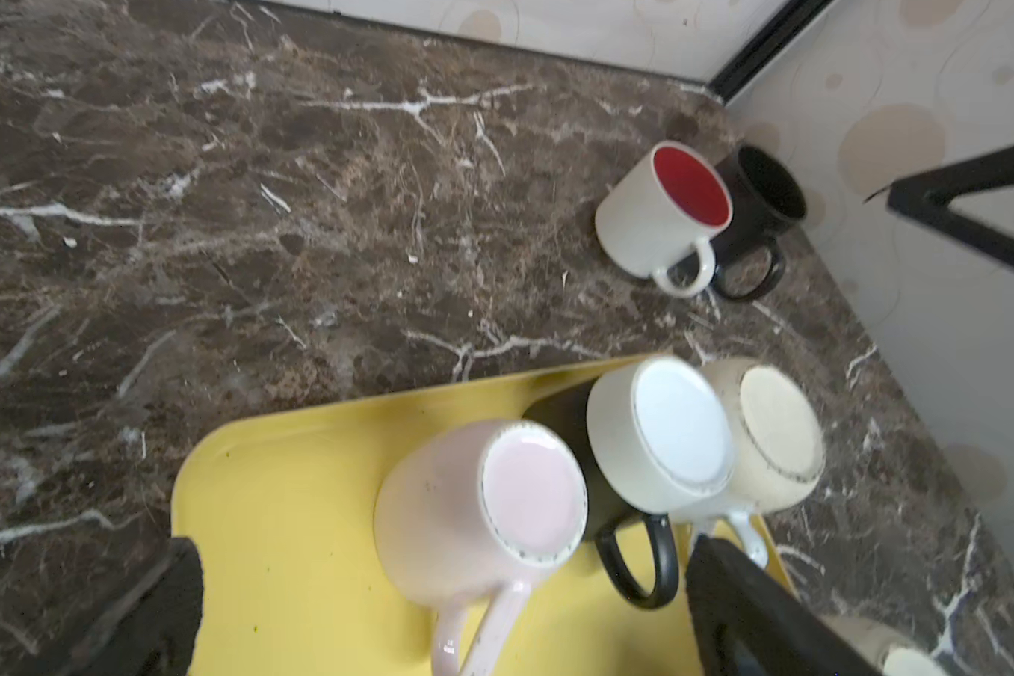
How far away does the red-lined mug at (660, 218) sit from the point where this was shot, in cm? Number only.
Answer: 40.5
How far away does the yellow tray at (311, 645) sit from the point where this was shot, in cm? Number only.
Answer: 24.0
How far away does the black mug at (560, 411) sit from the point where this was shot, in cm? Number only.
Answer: 30.3
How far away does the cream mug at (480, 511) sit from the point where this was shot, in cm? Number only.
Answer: 19.6
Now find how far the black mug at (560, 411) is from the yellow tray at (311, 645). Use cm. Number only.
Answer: 17.3
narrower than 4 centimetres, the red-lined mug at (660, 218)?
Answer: nope
